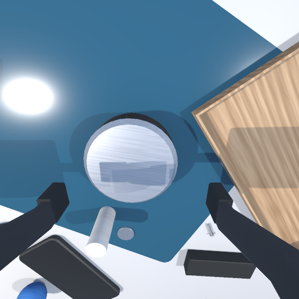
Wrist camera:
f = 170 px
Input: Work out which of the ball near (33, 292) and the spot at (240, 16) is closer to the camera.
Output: The spot at (240, 16).
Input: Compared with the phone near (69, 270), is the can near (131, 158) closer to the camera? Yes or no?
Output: Yes.
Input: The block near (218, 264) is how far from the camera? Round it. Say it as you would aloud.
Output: Twenty-three centimetres.
